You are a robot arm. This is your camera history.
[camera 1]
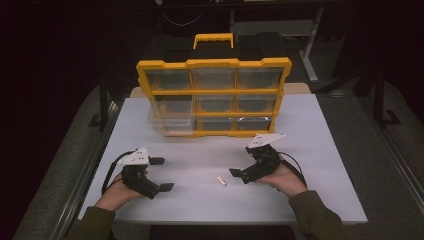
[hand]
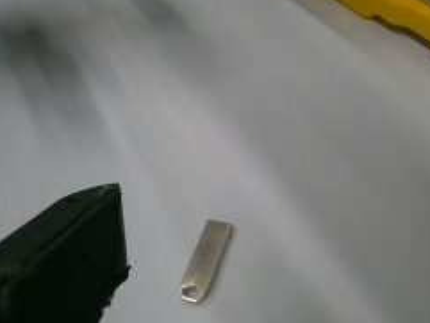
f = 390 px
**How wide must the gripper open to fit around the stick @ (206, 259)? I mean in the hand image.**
Roughly 1.4 centimetres.

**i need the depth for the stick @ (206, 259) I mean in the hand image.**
That's 17.3 centimetres.

